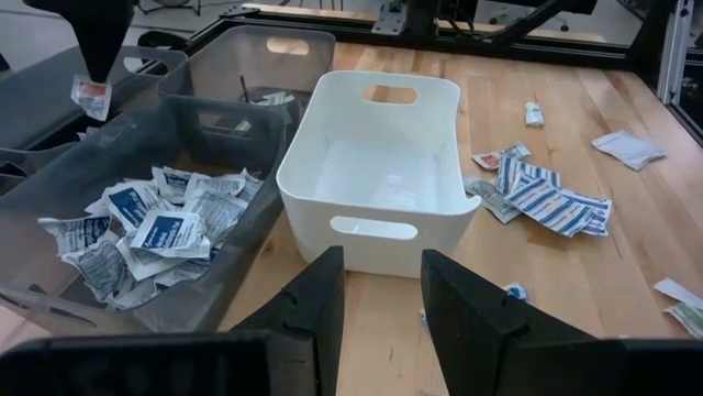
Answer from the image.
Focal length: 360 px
Out of the grey bin at (140, 142) and the small white packet at (169, 235), the one positioned closer to the gripper's fingertips is the small white packet.
The vertical direction in the picture that takes the grey bin at (140, 142) to the blue-striped packet at (557, 212) is down.
With the camera unmoved, the horizontal direction the blue-striped packet at (557, 212) must move in to be centred is left.
